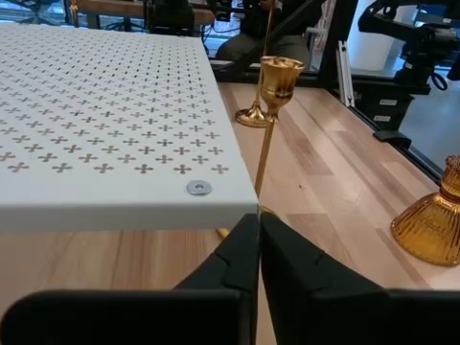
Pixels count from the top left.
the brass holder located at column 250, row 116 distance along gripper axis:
44.7 centimeters
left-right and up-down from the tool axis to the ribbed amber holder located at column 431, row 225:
18.7 centimeters right; 9.5 centimeters down
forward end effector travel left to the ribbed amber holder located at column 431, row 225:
17.4 centimeters
